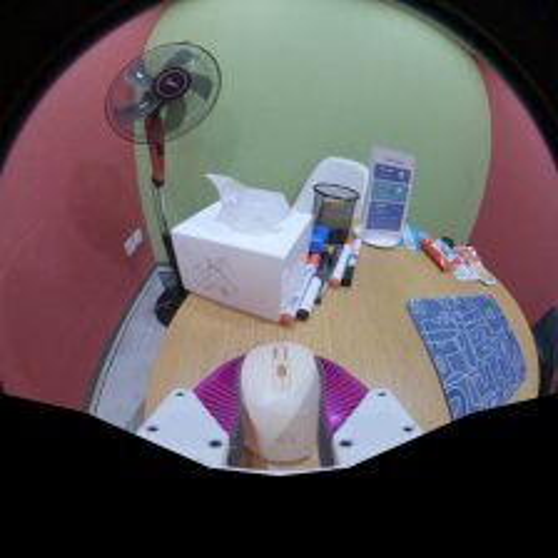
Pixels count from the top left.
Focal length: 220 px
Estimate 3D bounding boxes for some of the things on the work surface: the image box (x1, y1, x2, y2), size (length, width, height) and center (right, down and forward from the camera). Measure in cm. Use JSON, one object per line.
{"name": "marker pen", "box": [296, 252, 326, 321], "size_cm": [12.7, 1.7, 1.7], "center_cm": [5.0, 0.9, 29.9]}

